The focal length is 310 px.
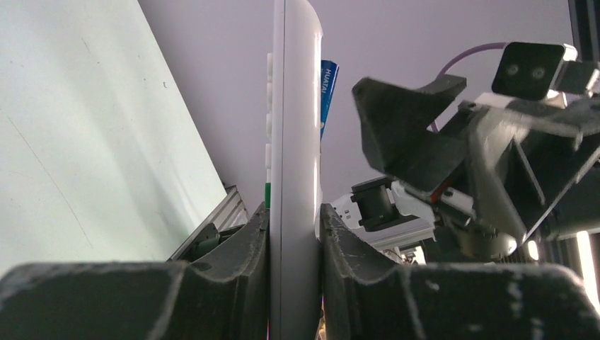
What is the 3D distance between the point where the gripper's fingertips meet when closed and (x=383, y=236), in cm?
79.5

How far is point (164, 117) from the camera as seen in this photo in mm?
669

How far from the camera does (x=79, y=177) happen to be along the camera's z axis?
421mm

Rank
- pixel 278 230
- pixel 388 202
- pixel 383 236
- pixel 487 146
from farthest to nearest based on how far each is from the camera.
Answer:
pixel 383 236 → pixel 388 202 → pixel 487 146 → pixel 278 230

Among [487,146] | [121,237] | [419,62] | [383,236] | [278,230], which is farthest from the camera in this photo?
[383,236]

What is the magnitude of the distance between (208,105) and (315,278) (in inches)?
31.69

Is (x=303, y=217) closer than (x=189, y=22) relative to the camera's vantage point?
Yes

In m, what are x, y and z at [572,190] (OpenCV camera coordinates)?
(0.205, 0.015, 0.228)

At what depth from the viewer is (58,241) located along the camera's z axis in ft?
1.21

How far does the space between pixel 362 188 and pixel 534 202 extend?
0.39 meters

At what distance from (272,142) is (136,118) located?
570mm

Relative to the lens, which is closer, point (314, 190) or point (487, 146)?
point (314, 190)

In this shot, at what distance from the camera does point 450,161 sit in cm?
20.9

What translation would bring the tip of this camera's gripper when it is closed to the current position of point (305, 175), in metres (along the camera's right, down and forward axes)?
(0.003, -0.017, -0.045)

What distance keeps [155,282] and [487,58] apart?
2.894 ft

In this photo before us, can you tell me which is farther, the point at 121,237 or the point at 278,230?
the point at 121,237

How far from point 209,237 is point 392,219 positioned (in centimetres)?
38.5

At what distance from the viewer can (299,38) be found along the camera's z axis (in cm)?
10.6

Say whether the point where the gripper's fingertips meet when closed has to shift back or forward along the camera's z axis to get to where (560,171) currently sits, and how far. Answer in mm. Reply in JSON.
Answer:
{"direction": "forward", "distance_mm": 19}

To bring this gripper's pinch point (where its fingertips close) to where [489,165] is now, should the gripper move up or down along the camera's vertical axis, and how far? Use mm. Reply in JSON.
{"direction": "up", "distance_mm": 21}

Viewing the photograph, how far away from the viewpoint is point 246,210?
912mm

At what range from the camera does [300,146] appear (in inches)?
4.12

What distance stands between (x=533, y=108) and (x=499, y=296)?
0.21 metres

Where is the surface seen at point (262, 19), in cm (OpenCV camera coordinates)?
(-10.1, -37.8, 76.0)

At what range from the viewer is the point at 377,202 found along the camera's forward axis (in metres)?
0.55

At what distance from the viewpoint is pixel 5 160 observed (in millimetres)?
341

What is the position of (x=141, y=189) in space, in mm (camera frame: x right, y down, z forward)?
(-282, 33, 532)
